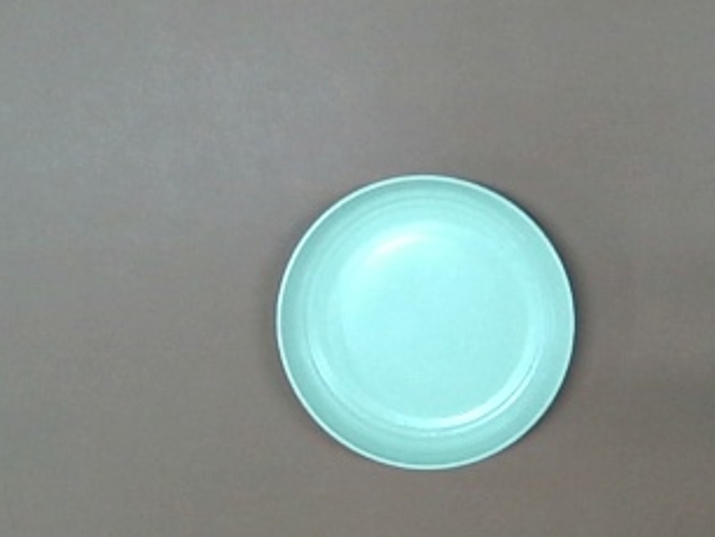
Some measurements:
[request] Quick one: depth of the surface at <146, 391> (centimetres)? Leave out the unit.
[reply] 66.9
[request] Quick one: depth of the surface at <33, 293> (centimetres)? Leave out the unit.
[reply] 67.4
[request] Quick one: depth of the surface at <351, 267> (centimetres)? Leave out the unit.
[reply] 63.4
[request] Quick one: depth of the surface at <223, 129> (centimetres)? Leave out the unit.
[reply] 64.2
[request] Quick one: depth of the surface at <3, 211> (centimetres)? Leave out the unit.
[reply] 67.1
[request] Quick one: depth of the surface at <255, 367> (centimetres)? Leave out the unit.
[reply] 65.5
